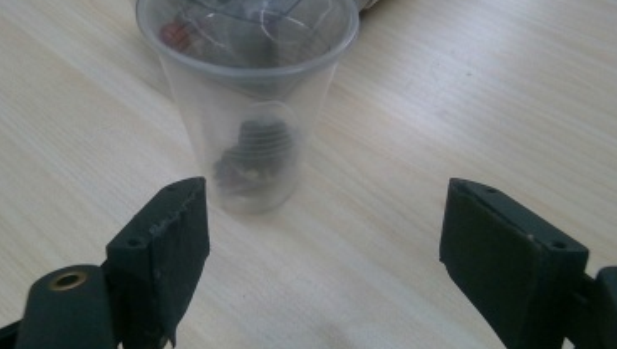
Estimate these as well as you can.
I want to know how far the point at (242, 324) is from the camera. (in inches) 5.9in
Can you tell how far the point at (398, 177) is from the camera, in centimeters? 20.4cm
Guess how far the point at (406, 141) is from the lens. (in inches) 8.7in
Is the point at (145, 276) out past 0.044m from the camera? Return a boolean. true
